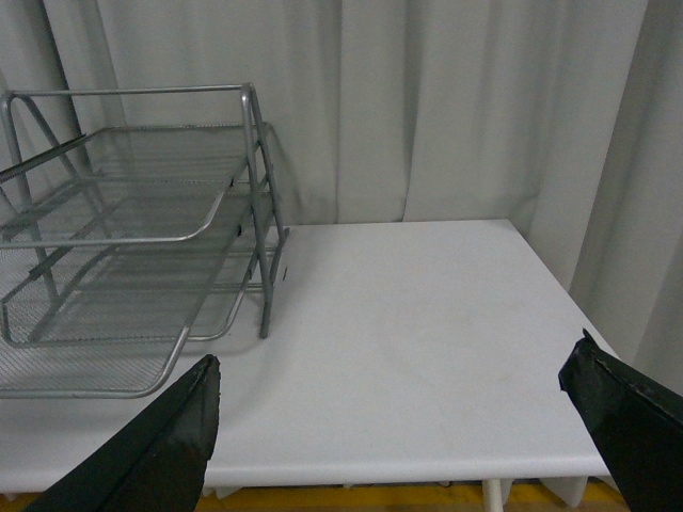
From where the picture was taken, point (311, 435) is about 15 inches away.
Point (180, 483) has a depth from the camera of 3 inches.
Point (456, 110) lies at roughly 25 inches from the camera.
The real-world distance between point (456, 110) and point (600, 355) is approximately 24 inches.
